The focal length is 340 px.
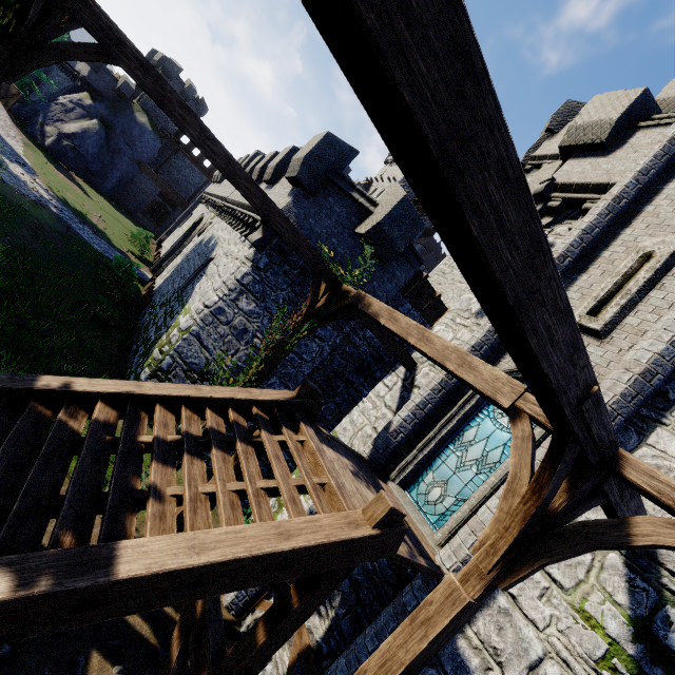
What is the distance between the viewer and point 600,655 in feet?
15.2

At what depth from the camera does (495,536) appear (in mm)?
3027

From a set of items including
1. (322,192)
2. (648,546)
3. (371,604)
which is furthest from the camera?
(322,192)

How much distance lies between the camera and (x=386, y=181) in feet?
185

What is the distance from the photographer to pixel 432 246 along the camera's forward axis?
58531 mm

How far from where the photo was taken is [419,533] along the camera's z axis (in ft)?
21.9

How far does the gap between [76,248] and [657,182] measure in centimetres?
2586

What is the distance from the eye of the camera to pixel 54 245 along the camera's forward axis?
17500 mm

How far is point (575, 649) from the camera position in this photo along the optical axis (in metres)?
4.79

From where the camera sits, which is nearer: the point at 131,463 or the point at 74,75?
the point at 131,463

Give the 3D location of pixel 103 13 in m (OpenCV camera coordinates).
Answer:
(-3.21, -4.46, 4.64)

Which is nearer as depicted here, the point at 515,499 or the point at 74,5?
the point at 515,499

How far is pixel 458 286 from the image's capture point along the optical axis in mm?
15523

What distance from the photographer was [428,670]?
5633mm

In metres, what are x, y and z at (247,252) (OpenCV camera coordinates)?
(-3.39, -3.20, 12.70)

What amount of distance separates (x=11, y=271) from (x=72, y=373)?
555 centimetres

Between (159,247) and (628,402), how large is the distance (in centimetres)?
3882

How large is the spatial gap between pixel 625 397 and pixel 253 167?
20.0 meters

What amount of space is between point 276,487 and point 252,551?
49.6 inches

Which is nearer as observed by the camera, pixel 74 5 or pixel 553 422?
pixel 553 422

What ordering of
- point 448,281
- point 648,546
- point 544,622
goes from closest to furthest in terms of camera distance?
1. point 648,546
2. point 544,622
3. point 448,281

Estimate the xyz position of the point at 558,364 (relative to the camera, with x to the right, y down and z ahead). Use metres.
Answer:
(1.36, 0.16, 2.07)

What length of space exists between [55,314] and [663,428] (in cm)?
1799
